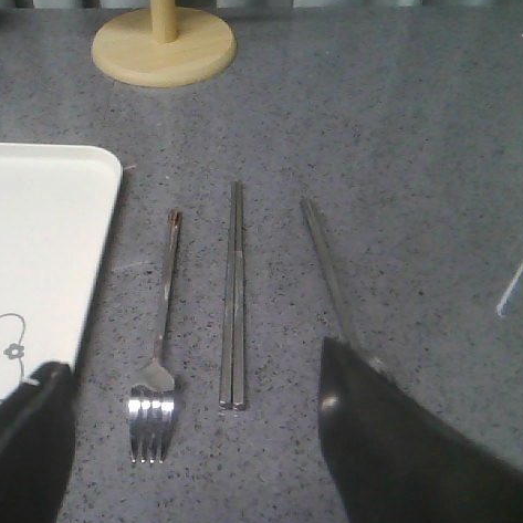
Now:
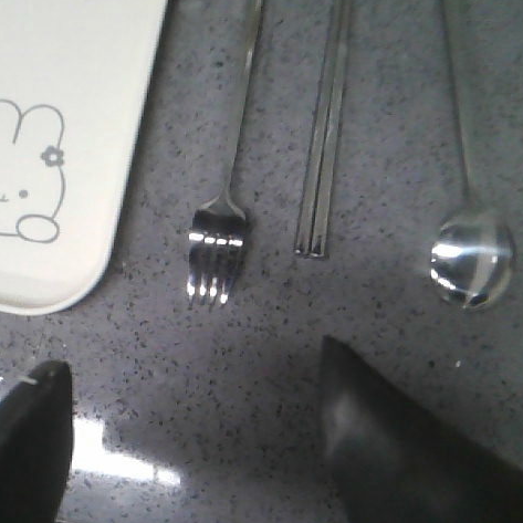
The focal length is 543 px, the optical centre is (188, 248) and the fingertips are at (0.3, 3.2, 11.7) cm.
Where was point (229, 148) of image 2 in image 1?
[159, 329]
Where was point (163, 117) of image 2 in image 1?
[106, 313]
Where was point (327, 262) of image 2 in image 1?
[249, 411]
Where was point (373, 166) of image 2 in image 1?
[274, 333]
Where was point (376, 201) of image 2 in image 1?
[281, 359]
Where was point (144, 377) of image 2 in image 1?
out of view
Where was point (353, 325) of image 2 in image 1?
[278, 463]
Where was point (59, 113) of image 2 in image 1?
[21, 318]
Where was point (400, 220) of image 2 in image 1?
[303, 371]
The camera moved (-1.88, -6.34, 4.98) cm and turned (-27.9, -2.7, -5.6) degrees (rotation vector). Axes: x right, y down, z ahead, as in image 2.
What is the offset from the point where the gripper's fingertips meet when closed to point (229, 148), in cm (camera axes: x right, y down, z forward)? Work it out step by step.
In image 1: (159, 329)
Lens distortion: small
Corrected for the turn = (159, 329) rotated by (27.9, 2.7, 5.6) degrees = (190, 55)
Shift in y = 55 - 148 = -93 px
Pixels from centre = 55 - 248 = -193 px
Depth = (focal length × move down - pixels from centre × move ahead) / shift = (543 × (-6.34) - (-193) × 4.98) / (-93) = (-3442.62 - (-961.14)) / (-93) = -2481.48 / (-93) = 26.7 cm
Right of the camera = (x - centre x) × depth / focal length = (229 - 188) × 26.7 / 543 = 2.0 cm
Down from the camera = (y - centre y) × depth / focal length = (148 - 248) × 26.7 / 543 = -4.9 cm
From the fingertips = (right, down, depth) - fingertips = (2.0, -4.9, 26.7) - (0.3, 3.2, 11.7) = (1.7, -8.1, 15.0) cm
Between the fingers? no
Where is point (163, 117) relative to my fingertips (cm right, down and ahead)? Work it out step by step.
In image 1: (106, 313)
Lens distortion: small
Corrected for the turn = (106, 313) rotated by (27.9, 2.7, 5.6) degrees = (135, 32)
Shift in y = 32 - 117 = -85 px
Pixels from centre = 32 - 248 = -216 px
Depth = (focal length × move down - pixels from centre × move ahead) / shift = (543 × (-6.34) - (-216) × 4.98) / (-85) = (-3442.62 - (-1075.68)) / (-85) = -2366.94 / (-85) = 27.8 cm
Right of the camera = (x - centre x) × depth / focal length = (163 - 188) × 27.8 / 543 = -1.3 cm
Down from the camera = (y - centre y) × depth / focal length = (117 - 248) × 27.8 / 543 = -6.7 cm
From the fingertips = (right, down, depth) - fingertips = (-1.3, -6.7, 27.8) - (0.3, 3.2, 11.7) = (-1.6, -9.9, 16.1) cm
Between the fingers? no
